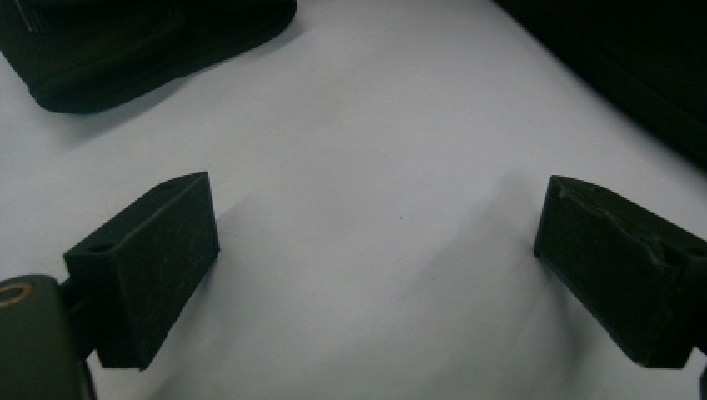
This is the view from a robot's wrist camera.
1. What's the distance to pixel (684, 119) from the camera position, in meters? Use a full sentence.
Pixel (684, 119) sits 0.123 meters from the camera.
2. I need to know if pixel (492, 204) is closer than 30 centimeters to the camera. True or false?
True.
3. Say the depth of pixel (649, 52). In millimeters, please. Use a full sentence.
The z-distance from the camera to pixel (649, 52) is 134 millimeters.
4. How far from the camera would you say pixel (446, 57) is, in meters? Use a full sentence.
Pixel (446, 57) has a depth from the camera of 0.134 meters.
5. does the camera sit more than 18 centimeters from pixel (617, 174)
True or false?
False.
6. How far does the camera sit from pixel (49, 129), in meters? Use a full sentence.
The estimated depth of pixel (49, 129) from the camera is 0.116 meters.
